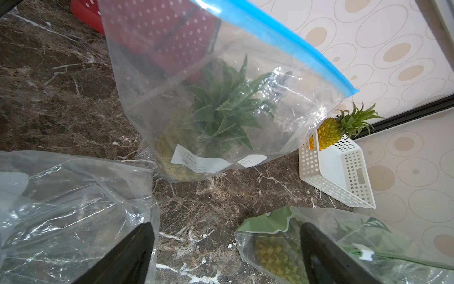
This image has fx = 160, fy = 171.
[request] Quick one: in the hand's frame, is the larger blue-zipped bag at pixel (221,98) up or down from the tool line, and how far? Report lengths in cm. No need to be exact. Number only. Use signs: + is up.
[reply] 6
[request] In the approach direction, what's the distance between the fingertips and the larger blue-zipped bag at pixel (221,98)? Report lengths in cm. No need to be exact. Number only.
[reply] 7
